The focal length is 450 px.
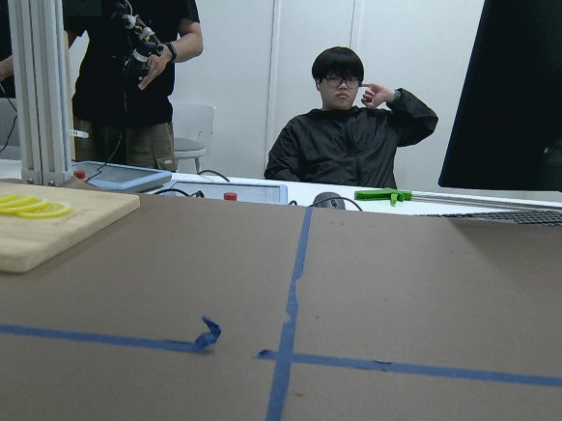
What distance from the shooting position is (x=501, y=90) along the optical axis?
66.7 cm

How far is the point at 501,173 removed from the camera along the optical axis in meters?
0.72

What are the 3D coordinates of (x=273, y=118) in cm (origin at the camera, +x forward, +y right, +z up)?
(254.5, -4.1, 52.4)

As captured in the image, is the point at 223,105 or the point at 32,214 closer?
the point at 32,214

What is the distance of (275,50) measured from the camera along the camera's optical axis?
2.44 m

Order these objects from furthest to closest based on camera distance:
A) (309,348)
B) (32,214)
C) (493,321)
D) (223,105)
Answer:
1. (223,105)
2. (32,214)
3. (493,321)
4. (309,348)

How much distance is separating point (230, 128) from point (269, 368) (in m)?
2.38

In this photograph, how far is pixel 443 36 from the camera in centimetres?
237.8

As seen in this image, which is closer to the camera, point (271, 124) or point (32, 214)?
point (32, 214)

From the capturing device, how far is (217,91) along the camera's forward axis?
8.309ft

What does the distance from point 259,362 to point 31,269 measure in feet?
0.80

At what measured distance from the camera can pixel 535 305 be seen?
39.3 cm

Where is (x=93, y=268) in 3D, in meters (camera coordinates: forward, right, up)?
(0.414, -0.172, -0.054)

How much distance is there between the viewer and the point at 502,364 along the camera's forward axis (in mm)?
301

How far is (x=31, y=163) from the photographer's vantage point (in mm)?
672

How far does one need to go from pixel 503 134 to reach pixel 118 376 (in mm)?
655

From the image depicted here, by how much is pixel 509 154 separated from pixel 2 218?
2.328 feet
